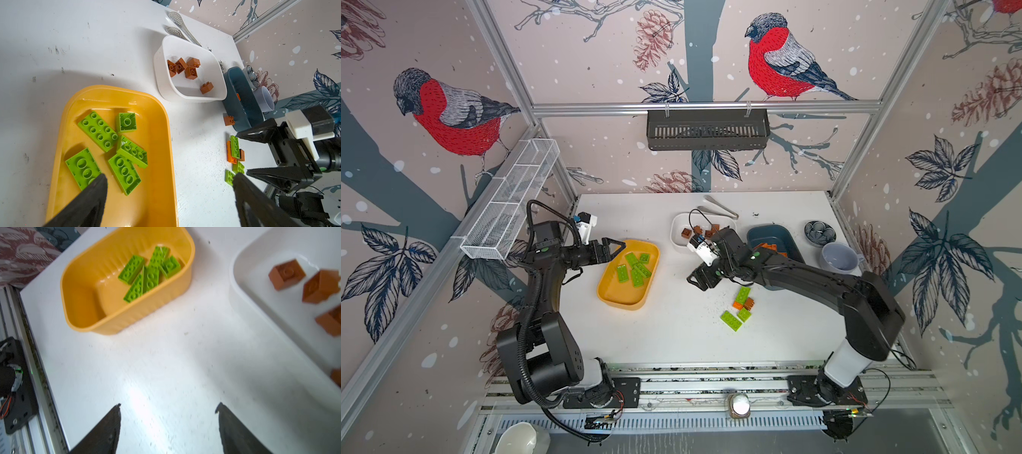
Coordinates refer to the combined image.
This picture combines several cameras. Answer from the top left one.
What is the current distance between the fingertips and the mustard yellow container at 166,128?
Approximately 169 mm
